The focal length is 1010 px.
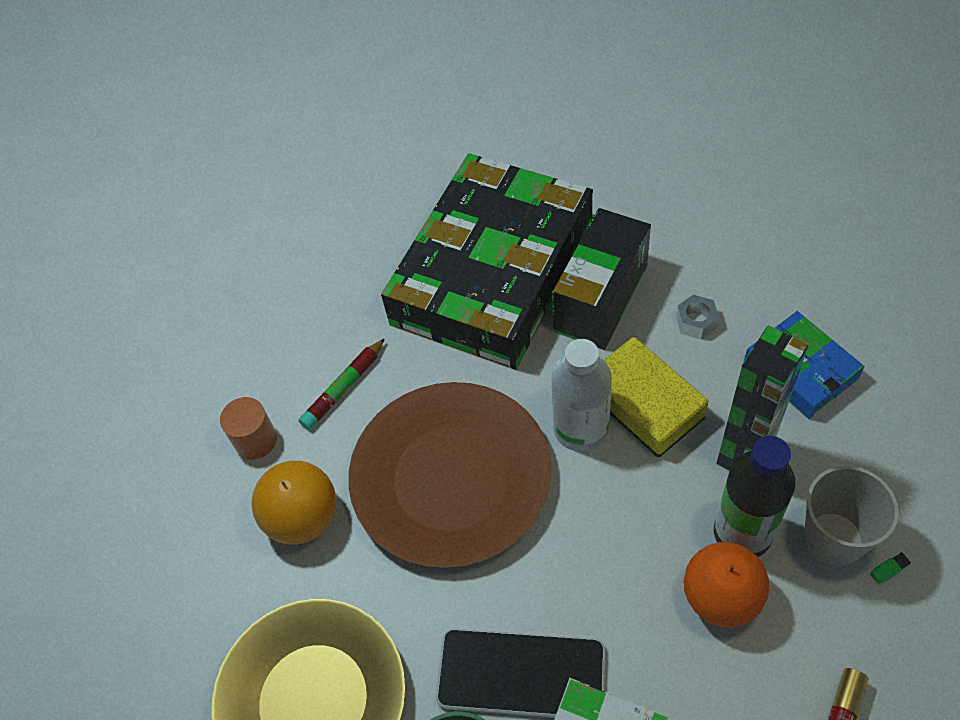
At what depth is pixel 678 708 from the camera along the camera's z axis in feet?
2.843

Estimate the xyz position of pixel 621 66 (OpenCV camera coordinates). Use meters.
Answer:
(0.180, -0.374, 1.287)

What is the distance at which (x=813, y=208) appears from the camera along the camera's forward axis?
1.141 m

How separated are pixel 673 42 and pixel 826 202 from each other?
1.032 ft

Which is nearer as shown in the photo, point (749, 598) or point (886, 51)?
point (749, 598)

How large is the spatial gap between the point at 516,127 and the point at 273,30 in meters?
0.389

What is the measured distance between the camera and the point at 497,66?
51.39 inches

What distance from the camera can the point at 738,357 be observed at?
3.431ft

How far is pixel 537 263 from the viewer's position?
1.057 m

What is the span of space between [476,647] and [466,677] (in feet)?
0.091

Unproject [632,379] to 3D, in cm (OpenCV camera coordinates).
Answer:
(15.1, 1.9, 100.1)

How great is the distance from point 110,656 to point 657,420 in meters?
0.557

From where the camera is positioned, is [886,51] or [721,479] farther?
[886,51]

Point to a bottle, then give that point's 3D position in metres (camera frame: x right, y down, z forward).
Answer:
[756,496], at (0.227, 0.112, 0.829)

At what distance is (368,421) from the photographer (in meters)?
1.042

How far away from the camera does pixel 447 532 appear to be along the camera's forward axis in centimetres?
96.4

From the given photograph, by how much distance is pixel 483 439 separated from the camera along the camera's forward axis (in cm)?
101.5

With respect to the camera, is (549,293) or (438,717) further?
(549,293)
